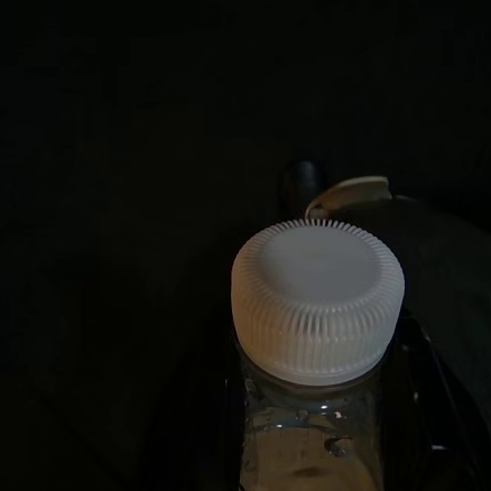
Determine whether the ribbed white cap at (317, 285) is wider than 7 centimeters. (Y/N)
N.
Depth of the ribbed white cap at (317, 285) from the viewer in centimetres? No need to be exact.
Approximately 7 centimeters.
